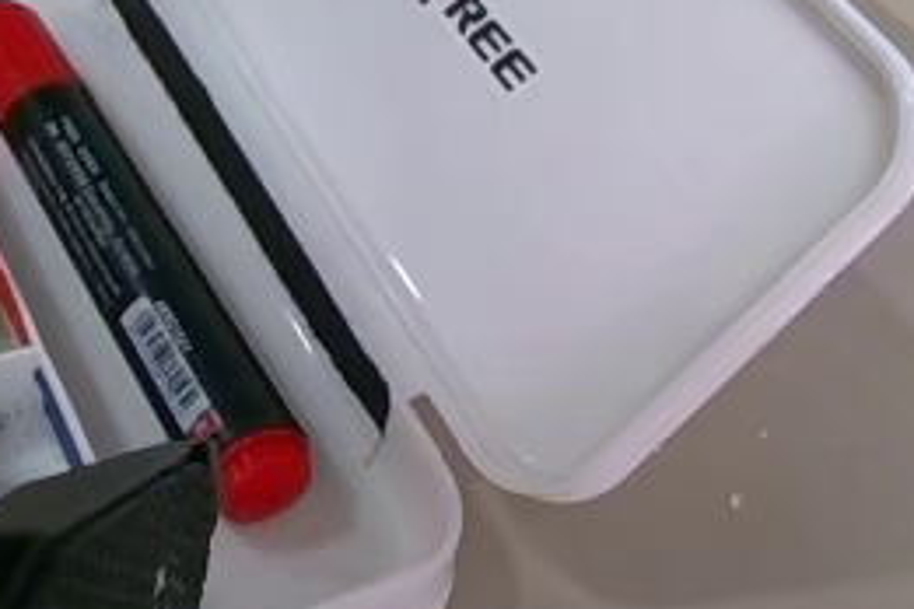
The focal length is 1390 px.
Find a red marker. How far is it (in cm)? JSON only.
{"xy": [204, 383], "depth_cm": 21.5}
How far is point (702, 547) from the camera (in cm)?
23.9
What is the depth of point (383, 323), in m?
0.246
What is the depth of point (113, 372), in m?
0.234
